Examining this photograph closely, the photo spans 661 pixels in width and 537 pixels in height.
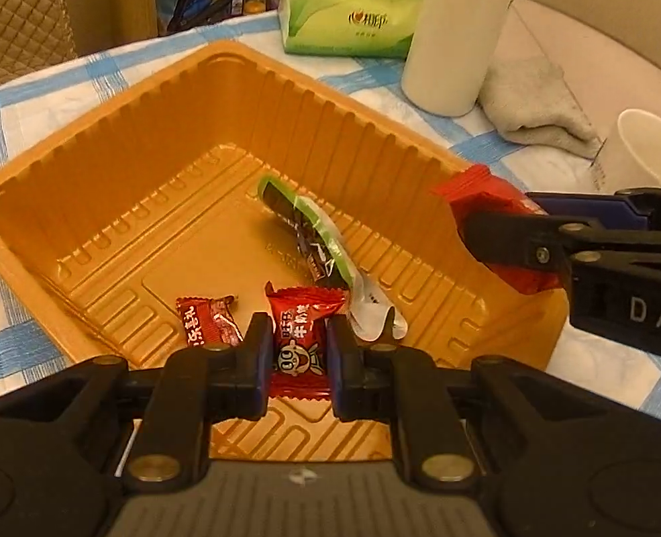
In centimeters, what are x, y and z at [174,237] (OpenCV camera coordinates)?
(-9.6, -1.8, 29.9)

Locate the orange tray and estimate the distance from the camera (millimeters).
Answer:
(60, 207), 259 millimeters

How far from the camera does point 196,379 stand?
8.9cm

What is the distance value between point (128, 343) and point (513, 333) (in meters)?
0.20

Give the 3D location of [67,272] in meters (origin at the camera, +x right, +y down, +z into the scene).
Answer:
(-0.156, 0.006, 0.270)

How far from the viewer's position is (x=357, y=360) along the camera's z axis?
0.11 m

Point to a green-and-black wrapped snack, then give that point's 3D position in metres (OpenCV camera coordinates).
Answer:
(307, 235), at (-0.013, -0.019, 0.279)

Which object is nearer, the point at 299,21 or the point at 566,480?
the point at 566,480

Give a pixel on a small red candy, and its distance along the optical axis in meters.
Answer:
[302, 335], 0.148 meters

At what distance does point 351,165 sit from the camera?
1.016 feet

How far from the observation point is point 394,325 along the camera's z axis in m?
0.27

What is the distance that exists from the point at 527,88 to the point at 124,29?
3.171ft

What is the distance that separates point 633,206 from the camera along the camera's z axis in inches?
6.35

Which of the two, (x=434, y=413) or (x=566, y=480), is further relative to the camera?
(x=434, y=413)

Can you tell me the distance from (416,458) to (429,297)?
23.9cm

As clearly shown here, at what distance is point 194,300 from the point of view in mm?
264

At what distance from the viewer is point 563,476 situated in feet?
0.19

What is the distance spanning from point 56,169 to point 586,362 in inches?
13.44

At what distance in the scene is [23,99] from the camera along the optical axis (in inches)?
13.76

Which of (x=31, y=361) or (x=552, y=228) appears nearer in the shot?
(x=552, y=228)
